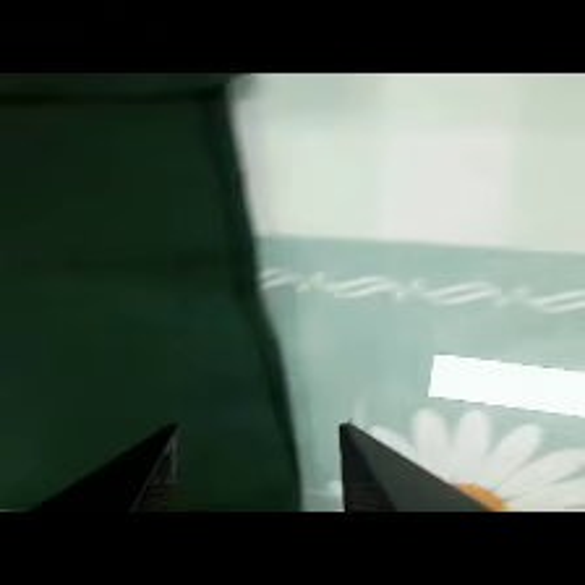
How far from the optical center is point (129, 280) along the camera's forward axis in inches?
9.91

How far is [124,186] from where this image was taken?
0.228 meters

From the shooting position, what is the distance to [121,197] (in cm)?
23.0

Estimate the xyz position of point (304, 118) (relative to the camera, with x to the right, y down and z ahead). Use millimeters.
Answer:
(17, -69, 200)

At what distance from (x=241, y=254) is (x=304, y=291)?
2.9 cm

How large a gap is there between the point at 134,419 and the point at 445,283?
0.161 metres

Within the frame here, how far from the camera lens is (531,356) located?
0.761 feet

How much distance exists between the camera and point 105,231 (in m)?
0.240

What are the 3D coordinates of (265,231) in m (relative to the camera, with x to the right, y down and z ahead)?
(0.004, -0.036, 0.226)

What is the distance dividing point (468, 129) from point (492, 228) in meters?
0.036

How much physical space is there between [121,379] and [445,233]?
0.159 metres

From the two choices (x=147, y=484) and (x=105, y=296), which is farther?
(x=105, y=296)

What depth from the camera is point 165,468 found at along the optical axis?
174mm

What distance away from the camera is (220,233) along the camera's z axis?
0.231 metres

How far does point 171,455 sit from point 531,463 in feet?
0.541

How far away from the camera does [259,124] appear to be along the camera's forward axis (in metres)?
0.204

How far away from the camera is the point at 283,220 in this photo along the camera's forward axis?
222 millimetres

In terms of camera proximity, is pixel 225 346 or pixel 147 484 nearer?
pixel 147 484

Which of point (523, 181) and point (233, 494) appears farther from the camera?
point (233, 494)

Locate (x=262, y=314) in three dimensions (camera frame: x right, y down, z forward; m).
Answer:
(0.004, -0.004, 0.248)

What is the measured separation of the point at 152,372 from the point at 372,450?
0.442 feet
